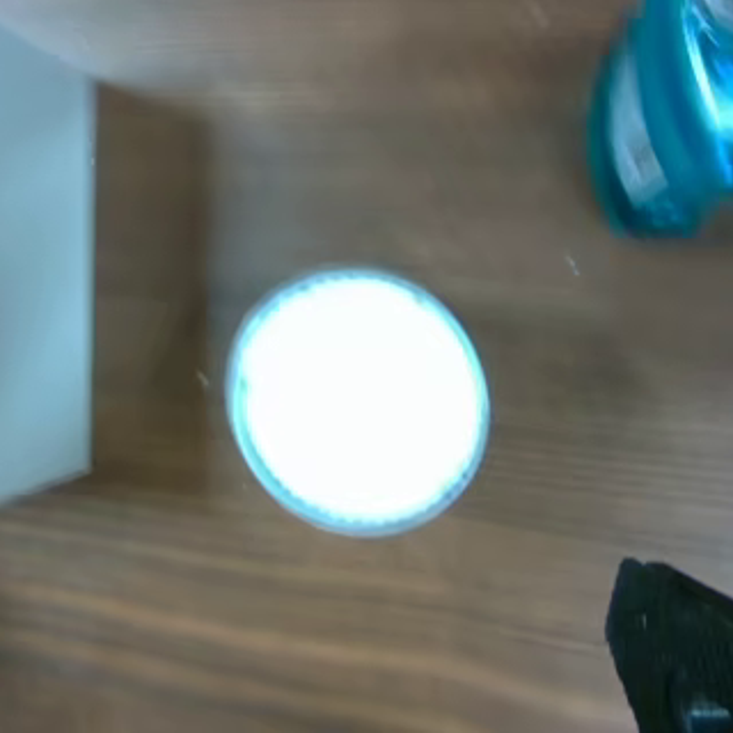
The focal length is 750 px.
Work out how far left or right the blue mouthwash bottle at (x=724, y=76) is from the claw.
right by 10.2 centimeters

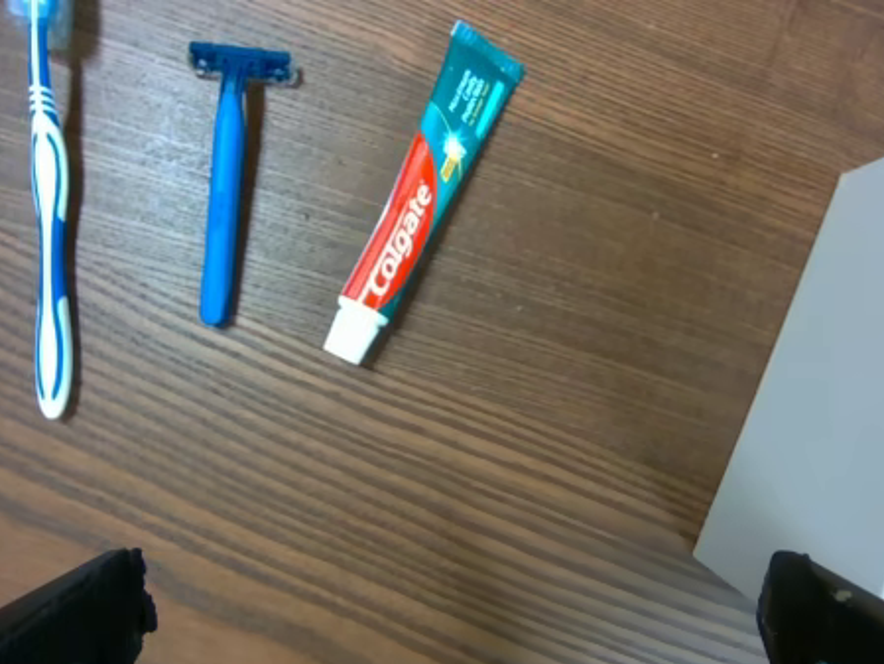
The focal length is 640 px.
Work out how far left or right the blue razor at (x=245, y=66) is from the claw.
left by 8.5 centimeters

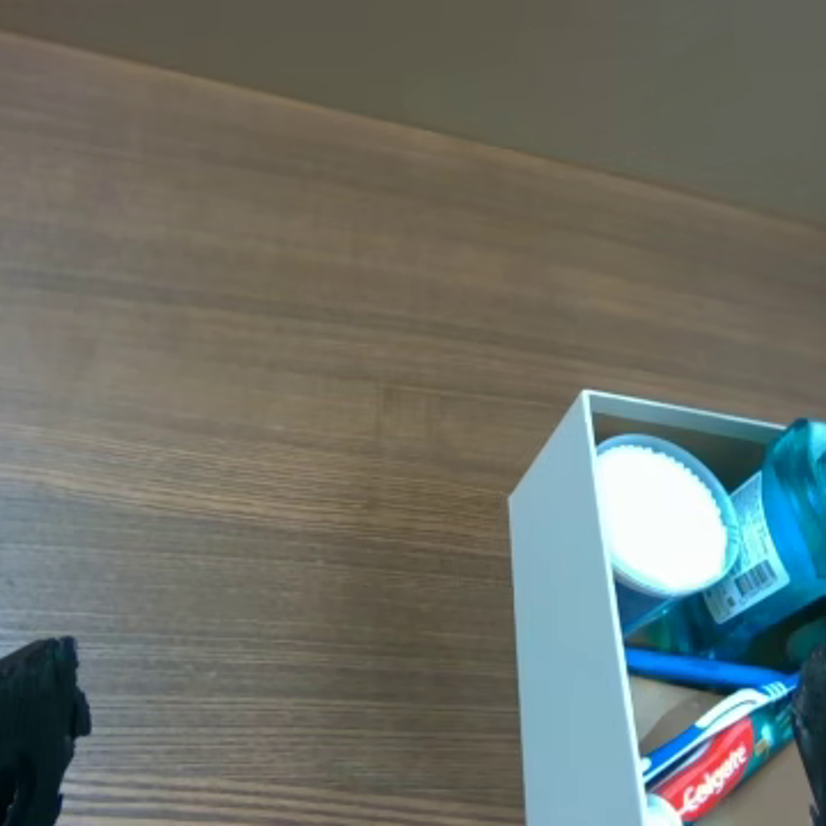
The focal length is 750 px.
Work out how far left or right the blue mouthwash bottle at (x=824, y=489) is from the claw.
right by 16.3 centimeters

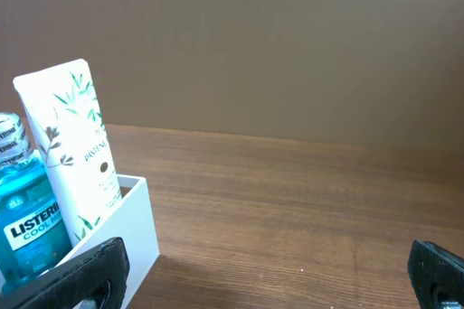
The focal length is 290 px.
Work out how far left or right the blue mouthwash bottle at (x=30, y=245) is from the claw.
left by 20.2 centimeters

